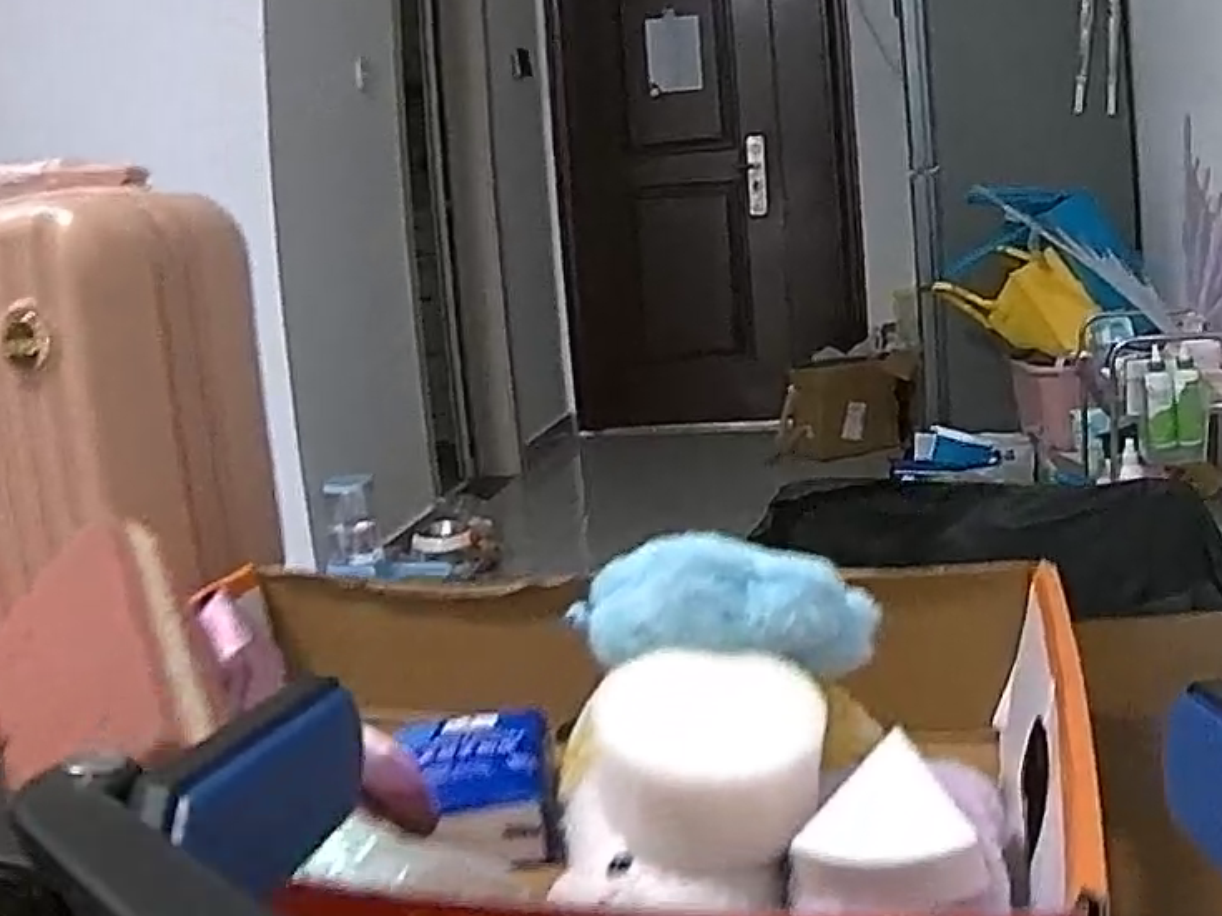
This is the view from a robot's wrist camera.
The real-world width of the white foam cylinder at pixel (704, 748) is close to 0.06 m.
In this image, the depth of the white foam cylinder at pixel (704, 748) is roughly 0.30 m.
